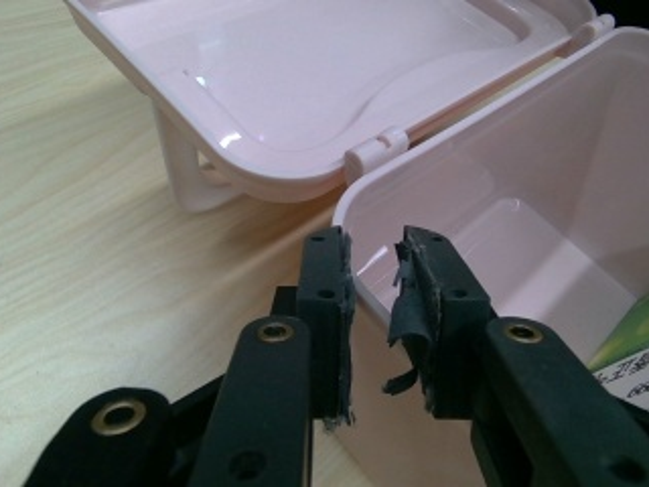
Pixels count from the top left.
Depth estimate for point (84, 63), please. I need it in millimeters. 307
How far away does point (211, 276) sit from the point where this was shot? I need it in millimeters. 238
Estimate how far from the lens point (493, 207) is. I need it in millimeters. 293
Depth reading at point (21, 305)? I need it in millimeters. 213
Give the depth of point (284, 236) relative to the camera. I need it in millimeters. 259
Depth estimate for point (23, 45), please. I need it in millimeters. 306
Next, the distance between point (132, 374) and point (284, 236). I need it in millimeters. 107
